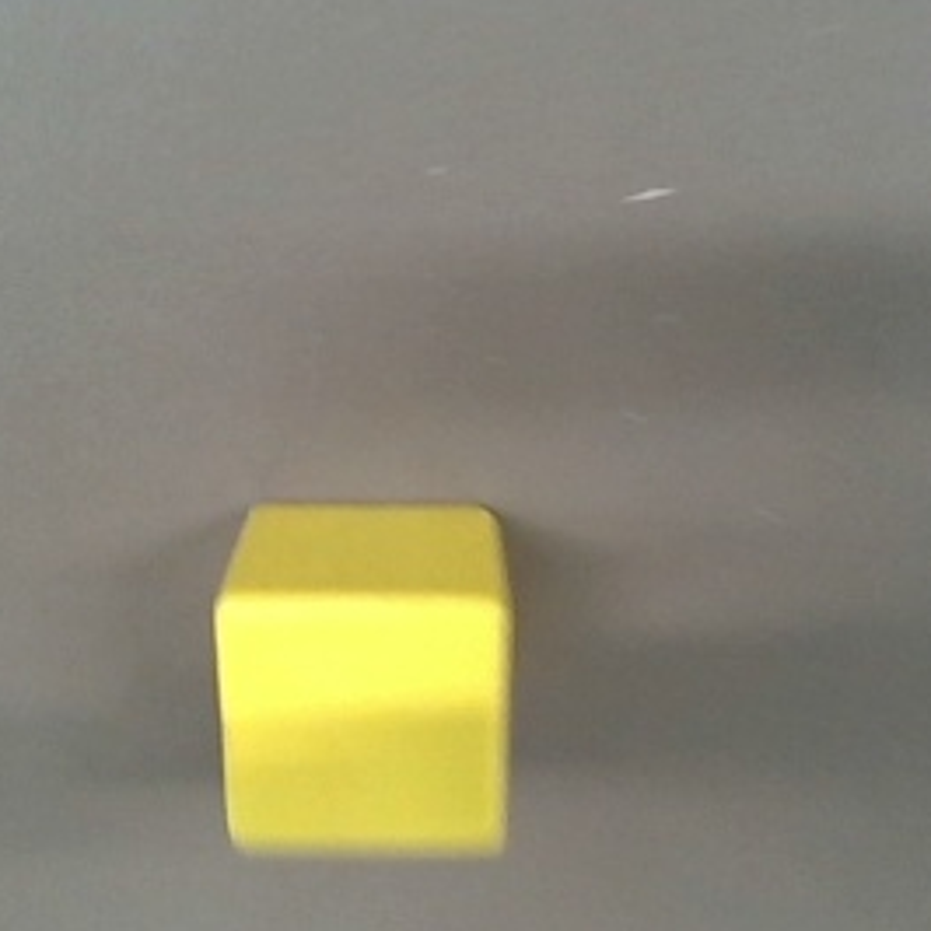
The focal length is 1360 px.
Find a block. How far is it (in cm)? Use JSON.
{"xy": [362, 673], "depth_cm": 22.6}
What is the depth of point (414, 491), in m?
0.269
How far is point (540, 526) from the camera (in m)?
0.271
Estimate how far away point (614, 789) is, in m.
0.291
